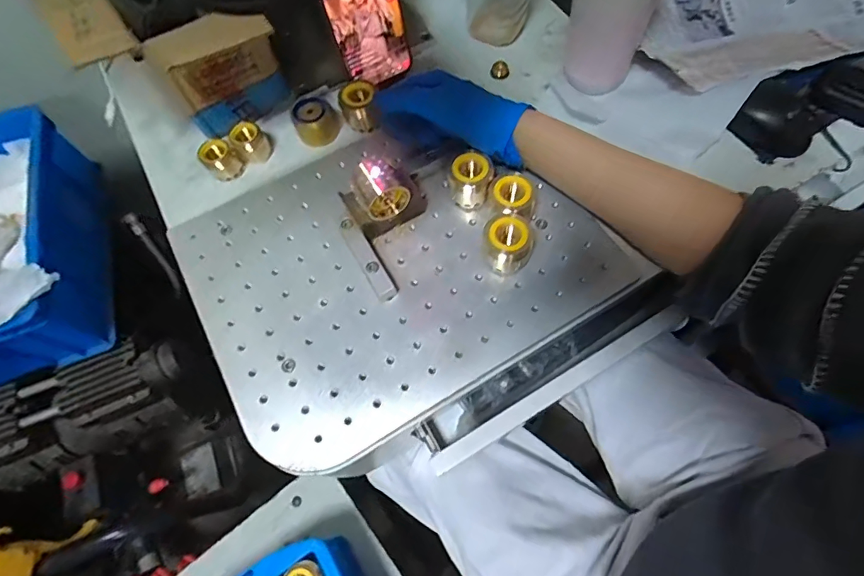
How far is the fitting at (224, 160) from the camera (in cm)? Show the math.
Endpoints: (203, 142), (239, 177)
Real span ~ 4.8 cm
Span in the image = sqrt((239 - 203)**2 + (177 - 142)**2) = 50 px
Focal length ~ 450 px
Depth = focal length * real span / span in the image = 450 * 4.8 / 50 = 43.2 cm
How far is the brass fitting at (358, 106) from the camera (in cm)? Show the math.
Endpoints: (358, 79), (358, 132)
Real span ~ 5.3 cm
Span in the image = 132 - 79 = 53 px
Depth = focal length * real span / span in the image = 450 * 5.3 / 53 = 45.0 cm
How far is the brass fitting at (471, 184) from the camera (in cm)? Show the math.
Endpoints: (470, 151), (470, 210)
Real span ~ 5.4 cm
Span in the image = 210 - 151 = 59 px
Depth = focal length * real span / span in the image = 450 * 5.4 / 59 = 41.2 cm
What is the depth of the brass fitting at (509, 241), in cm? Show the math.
Endpoints: (509, 214), (509, 275)
Real span ~ 5.2 cm
Span in the image = 275 - 214 = 61 px
Depth = focal length * real span / span in the image = 450 * 5.2 / 61 = 38.4 cm
